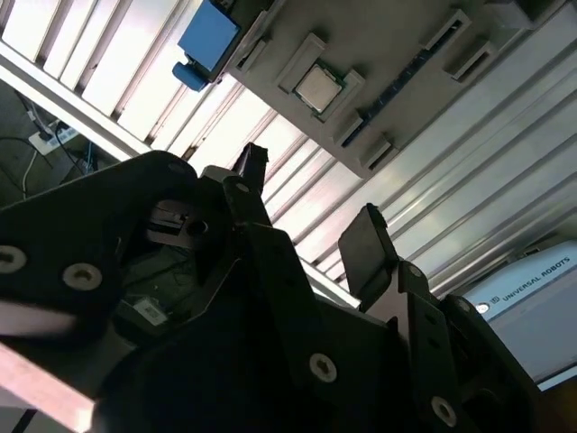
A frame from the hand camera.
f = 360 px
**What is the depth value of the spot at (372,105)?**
33.2 centimeters

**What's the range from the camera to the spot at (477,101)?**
33.8 centimeters

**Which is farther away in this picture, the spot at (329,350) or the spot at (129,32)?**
the spot at (129,32)

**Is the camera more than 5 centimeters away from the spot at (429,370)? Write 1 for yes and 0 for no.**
1

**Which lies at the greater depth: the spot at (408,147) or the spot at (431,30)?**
the spot at (408,147)

